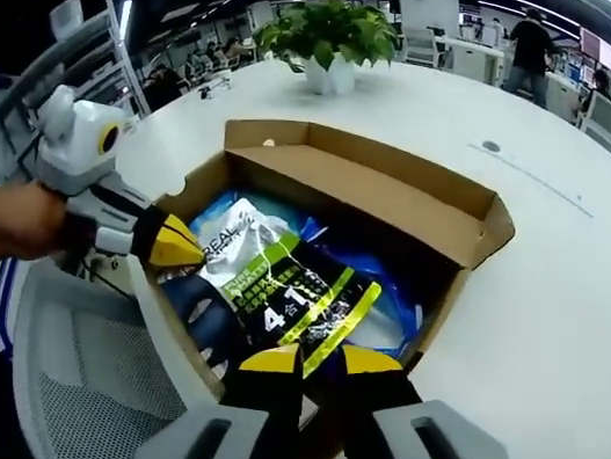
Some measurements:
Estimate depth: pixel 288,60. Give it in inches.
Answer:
25.4 in or so.
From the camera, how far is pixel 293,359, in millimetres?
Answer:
About 93 mm.
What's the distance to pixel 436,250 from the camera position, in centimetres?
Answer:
14.2 cm, roughly.
